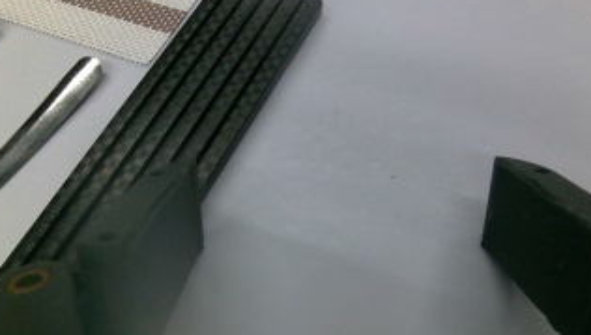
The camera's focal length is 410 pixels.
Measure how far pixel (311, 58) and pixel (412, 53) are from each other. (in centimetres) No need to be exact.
Around 3cm.
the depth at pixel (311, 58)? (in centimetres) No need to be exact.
Around 13cm.
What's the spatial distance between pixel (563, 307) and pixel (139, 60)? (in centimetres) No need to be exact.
Around 13cm.
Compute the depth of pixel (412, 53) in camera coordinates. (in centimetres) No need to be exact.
Around 13cm.
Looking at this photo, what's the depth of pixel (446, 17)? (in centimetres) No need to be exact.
Around 14cm.
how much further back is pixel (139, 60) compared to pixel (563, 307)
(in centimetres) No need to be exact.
Around 7cm.
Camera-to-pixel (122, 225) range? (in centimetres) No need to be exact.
Around 7cm.
